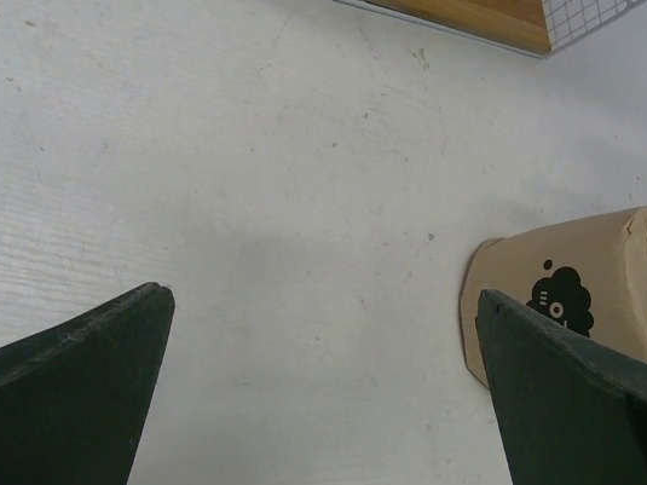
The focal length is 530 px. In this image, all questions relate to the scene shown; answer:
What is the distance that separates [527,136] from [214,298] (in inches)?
11.21

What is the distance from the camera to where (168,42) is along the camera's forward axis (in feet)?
0.871

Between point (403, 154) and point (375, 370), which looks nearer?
point (375, 370)

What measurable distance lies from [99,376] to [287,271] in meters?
0.169

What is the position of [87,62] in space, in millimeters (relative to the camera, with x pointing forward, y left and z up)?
(243, 109, 83)

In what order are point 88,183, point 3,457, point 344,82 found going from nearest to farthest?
point 3,457 → point 88,183 → point 344,82

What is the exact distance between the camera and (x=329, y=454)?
0.877 feet

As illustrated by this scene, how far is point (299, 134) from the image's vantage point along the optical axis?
29.6 cm

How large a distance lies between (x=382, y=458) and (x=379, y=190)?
153mm

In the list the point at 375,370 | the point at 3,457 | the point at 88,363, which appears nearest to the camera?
the point at 3,457

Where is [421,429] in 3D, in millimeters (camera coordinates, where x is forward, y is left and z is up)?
(300, -57, -108)

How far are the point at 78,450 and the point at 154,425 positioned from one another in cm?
13.6

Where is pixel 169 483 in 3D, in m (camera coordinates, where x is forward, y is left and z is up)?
(0.227, 0.066, -0.104)

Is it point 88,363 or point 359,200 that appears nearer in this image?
point 88,363

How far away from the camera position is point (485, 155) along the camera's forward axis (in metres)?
0.375

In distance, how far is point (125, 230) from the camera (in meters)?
0.238

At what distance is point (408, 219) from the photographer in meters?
0.325

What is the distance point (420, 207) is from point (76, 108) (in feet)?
0.659

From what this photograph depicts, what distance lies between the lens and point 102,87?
0.244m

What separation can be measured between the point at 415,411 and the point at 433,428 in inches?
0.66

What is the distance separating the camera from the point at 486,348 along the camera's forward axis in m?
0.138

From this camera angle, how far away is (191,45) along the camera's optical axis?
272 mm
